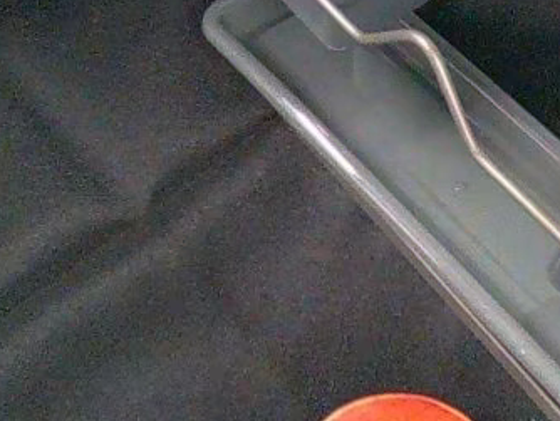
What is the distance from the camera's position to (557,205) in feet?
0.760

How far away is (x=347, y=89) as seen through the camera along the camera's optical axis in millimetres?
257

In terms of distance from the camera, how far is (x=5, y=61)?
28.3cm

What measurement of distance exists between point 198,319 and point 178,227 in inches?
1.44

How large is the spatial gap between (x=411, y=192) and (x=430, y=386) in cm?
6.9

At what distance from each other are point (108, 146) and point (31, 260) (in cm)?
5.2

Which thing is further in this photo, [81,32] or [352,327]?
[81,32]

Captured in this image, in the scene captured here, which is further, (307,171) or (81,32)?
(81,32)

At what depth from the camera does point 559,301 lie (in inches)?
8.18

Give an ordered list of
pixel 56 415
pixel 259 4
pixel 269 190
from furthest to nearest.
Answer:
pixel 259 4
pixel 269 190
pixel 56 415

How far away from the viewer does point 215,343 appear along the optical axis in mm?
220

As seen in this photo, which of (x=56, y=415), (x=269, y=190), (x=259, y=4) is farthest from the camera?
(x=259, y=4)

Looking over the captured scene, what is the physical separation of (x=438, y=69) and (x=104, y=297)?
5.59 inches

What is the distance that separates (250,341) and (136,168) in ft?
0.269

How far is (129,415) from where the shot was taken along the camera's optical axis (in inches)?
8.30

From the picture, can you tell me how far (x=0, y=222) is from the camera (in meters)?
0.249

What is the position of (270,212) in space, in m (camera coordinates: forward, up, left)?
(0.242, -0.001, 0.003)

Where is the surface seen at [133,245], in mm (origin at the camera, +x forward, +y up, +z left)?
(240, -13, 52)

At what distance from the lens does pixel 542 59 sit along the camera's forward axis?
0.903 feet

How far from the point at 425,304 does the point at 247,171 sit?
0.083m

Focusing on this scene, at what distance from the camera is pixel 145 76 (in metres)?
0.275

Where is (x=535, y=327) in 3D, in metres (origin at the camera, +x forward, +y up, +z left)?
(0.203, -0.037, -0.082)

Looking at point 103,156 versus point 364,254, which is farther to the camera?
point 103,156
